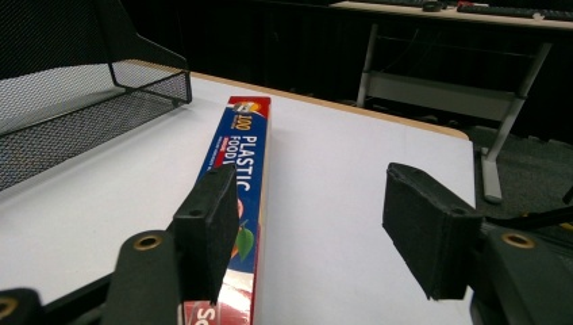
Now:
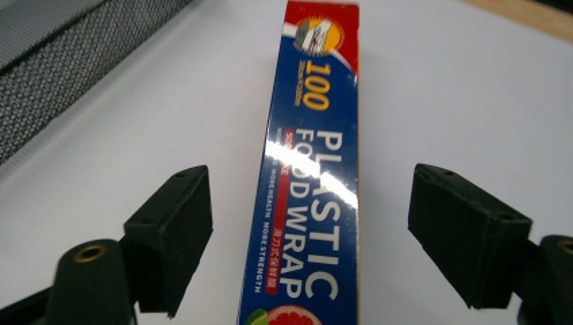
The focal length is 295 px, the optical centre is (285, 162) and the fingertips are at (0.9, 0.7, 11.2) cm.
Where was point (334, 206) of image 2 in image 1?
[249, 160]
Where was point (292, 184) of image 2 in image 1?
[226, 153]
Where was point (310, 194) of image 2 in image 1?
[236, 156]
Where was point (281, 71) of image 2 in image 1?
[224, 118]
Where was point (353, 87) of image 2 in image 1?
[265, 123]
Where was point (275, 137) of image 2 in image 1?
[217, 139]
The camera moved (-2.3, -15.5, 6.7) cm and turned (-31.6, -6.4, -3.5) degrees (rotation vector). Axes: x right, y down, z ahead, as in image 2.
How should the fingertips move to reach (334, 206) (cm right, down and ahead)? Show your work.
In image 1: (249, 160)
Lens distortion: small
Corrected for the turn = (249, 160) rotated by (31.6, 6.4, 3.5) degrees = (285, -23)
Parallax in y = -23 - 206 = -229 px
Pixels from centre = -23 - 162 = -185 px
Depth = (focal length * move down - pixels from centre * move ahead) / parallax = (295 * (-15.5) - (-185) * 6.7) / (-229) = (-4572.5 - (-1239.5)) / (-229) = -3333 / (-229) = 14.6 cm
Right of the camera = (x - centre x) * depth / focal length = (334 - 285) * 14.6 / 295 = 2.4 cm
Down from the camera = (y - centre y) * depth / focal length = (206 - 162) * 14.6 / 295 = 2.2 cm
From the fingertips = (right, down, depth) - fingertips = (2.4, 2.2, 14.6) - (0.9, 0.7, 11.2) = (1.5, 1.5, 3.4) cm
Between the fingers? no
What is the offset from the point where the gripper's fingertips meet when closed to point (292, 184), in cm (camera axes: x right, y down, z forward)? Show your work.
In image 1: (226, 153)
Lens distortion: small
Corrected for the turn = (226, 153) rotated by (31.6, 6.4, 3.5) degrees = (259, -34)
Parallax in y = -34 - 184 = -218 px
Pixels from centre = -34 - 162 = -196 px
Depth = (focal length * move down - pixels from centre * move ahead) / parallax = (295 * (-15.5) - (-196) * 6.7) / (-218) = (-4572.5 - (-1313.2)) / (-218) = -3259.3 / (-218) = 15.0 cm
Right of the camera = (x - centre x) * depth / focal length = (292 - 285) * 15.0 / 295 = 0.4 cm
Down from the camera = (y - centre y) * depth / focal length = (184 - 162) * 15.0 / 295 = 1.1 cm
From the fingertips = (right, down, depth) - fingertips = (0.4, 1.1, 15.0) - (0.9, 0.7, 11.2) = (-0.5, 0.4, 3.8) cm
Between the fingers? no
